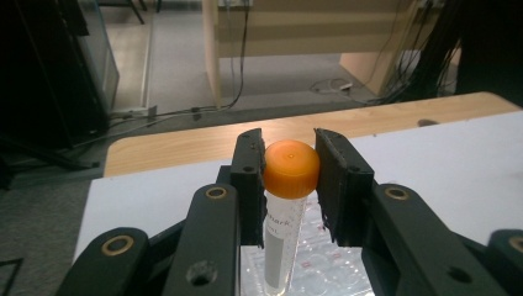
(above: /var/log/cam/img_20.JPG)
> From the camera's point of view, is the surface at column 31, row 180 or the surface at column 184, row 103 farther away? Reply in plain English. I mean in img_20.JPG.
The surface at column 184, row 103 is more distant.
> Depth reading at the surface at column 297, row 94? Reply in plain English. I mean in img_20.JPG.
Roughly 1.88 meters.
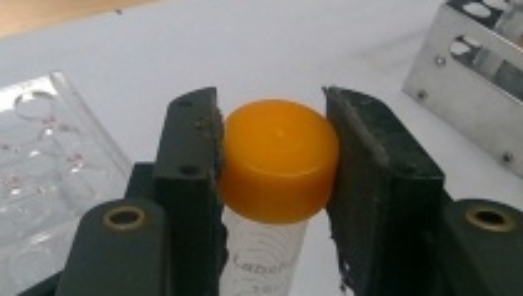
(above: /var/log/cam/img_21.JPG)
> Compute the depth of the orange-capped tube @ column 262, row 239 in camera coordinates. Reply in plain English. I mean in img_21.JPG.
Maybe 0.10 meters.
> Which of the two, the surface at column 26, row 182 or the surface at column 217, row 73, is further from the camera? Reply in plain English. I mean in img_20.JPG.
My answer is the surface at column 217, row 73.
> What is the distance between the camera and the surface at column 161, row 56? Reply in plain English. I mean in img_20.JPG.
About 2.24 meters.
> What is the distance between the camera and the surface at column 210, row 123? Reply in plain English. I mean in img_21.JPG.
It's about 0.09 meters away.
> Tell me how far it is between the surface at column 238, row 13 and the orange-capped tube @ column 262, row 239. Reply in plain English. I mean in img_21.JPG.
I'd say 0.36 meters.
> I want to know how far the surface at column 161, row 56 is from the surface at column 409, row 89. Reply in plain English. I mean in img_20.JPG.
About 1.89 meters apart.
